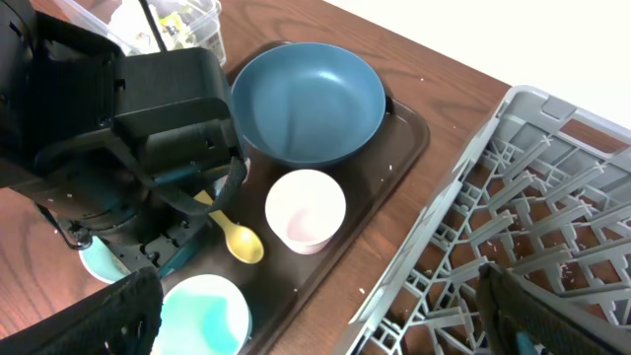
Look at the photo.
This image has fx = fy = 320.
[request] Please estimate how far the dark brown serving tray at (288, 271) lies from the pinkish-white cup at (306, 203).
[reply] 9.8 cm
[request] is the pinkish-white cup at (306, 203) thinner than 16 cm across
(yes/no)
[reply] yes
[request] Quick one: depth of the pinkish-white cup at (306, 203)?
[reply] 30.7 cm
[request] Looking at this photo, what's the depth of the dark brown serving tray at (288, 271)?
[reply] 35.8 cm
